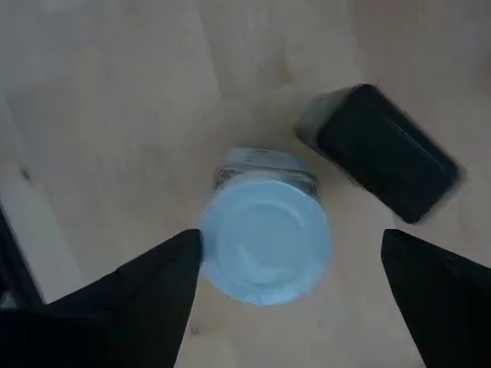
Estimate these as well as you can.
**Question:** If this photo were cut into a left photo and a right photo, which one, right or left, would the dark box at pixel (378, 151) mostly fit into?
**Answer:** right

**Question:** Scanning sideways across the image, starting from which edge, right or left, would the dark box at pixel (378, 151) turn up sooner?
**Answer:** right

